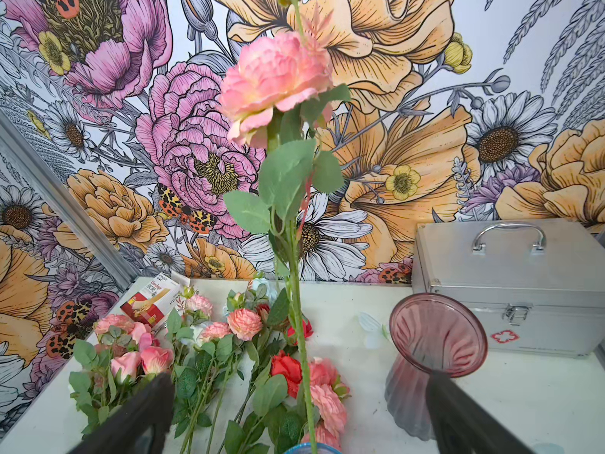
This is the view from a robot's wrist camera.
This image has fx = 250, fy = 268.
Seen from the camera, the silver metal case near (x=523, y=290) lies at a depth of 37 centimeters.
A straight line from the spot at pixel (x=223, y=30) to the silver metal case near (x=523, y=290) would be 58 centimeters long.
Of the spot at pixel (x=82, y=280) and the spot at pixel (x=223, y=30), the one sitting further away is the spot at pixel (x=82, y=280).
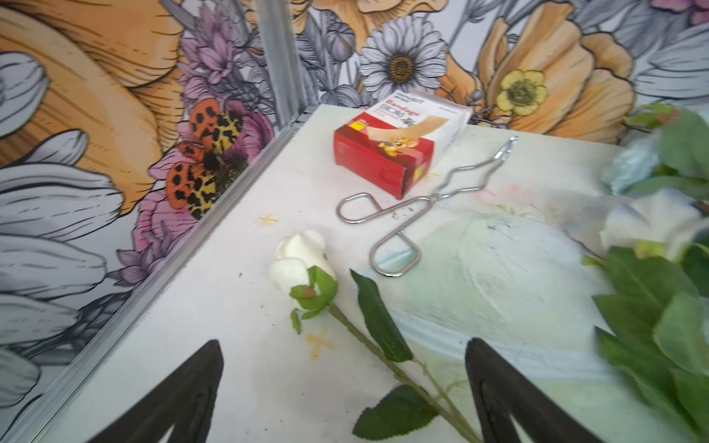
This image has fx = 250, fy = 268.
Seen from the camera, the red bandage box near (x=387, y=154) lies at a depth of 26 centimeters.
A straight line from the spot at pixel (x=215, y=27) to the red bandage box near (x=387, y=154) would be 24 centimeters long.
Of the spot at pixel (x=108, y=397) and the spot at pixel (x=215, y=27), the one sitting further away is the spot at pixel (x=215, y=27).
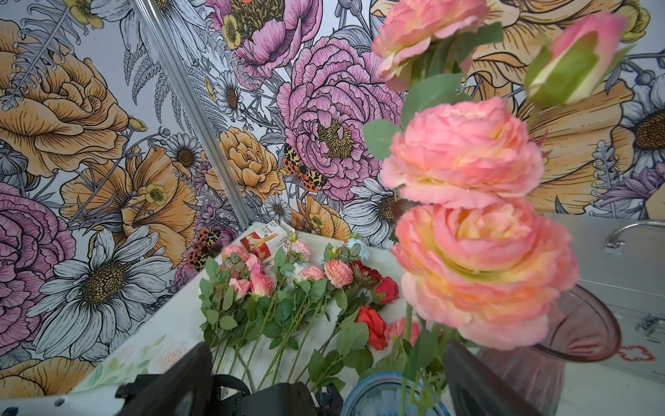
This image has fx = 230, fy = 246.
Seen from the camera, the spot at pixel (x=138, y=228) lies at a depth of 66 centimeters.
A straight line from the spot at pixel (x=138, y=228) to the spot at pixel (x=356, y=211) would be 62 centimeters long.
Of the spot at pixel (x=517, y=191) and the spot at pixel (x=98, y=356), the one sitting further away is the spot at pixel (x=98, y=356).
